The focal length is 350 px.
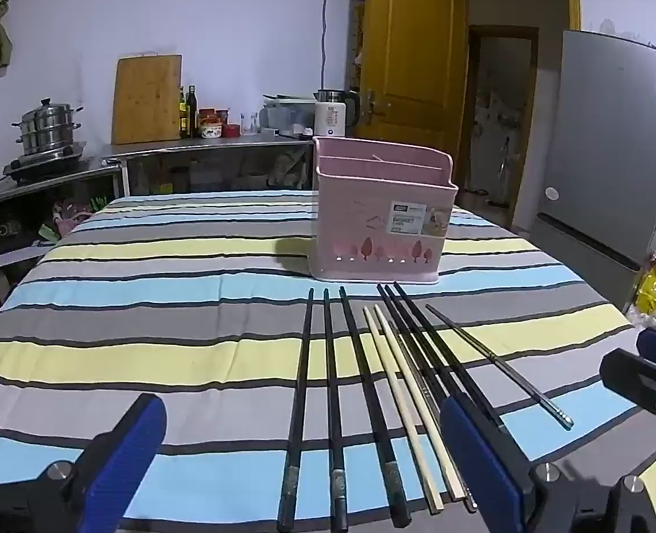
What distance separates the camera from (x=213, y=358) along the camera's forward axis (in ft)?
0.80

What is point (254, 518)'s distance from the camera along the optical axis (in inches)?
5.51

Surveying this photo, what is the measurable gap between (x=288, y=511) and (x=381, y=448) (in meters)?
0.07

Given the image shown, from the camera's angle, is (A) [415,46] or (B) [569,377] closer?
(B) [569,377]

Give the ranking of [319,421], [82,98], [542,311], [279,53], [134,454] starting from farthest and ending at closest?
[279,53] → [82,98] → [542,311] → [319,421] → [134,454]

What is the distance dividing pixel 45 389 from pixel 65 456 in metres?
0.07

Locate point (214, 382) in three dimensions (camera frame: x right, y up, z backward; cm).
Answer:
(-7.7, -7.8, -22.3)

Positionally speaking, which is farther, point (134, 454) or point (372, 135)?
point (372, 135)

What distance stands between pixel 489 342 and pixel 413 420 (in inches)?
4.96

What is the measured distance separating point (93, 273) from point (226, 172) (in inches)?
56.55

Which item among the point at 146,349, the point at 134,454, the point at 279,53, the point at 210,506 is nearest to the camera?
the point at 134,454

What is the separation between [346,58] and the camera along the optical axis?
1.84 metres

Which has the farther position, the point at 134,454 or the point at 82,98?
the point at 82,98

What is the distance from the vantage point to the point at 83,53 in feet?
3.67

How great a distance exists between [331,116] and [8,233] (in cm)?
146.1

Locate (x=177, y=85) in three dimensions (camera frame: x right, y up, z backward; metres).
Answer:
(-0.682, 0.867, -1.392)

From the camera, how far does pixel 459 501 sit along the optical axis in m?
0.15

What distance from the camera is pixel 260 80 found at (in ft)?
5.43

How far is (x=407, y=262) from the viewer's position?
37.3 cm

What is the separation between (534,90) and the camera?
8.053 feet

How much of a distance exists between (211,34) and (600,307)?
1.85 m

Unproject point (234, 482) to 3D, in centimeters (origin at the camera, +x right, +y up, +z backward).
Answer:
(-4.8, -11.4, -15.7)

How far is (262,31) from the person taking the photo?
153.5 centimetres
